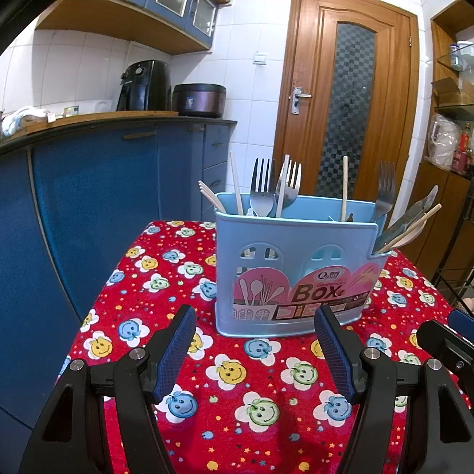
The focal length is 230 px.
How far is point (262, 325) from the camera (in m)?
0.23
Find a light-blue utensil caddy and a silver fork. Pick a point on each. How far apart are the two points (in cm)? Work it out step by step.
Light-blue utensil caddy: pixel (305, 241), depth ≈ 18.1 cm
Silver fork: pixel (262, 177), depth ≈ 21.3 cm
Difference in the image plane ≈ 7.3 cm
Depth difference = 21.3 - 18.1 = 3.2 cm
Distance = sqrt(difference in the image plane^2 + depth difference^2) = sqrt(7.3^2 + 3.2^2) = 8.0 cm
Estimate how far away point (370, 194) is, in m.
1.32
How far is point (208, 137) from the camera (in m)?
1.04
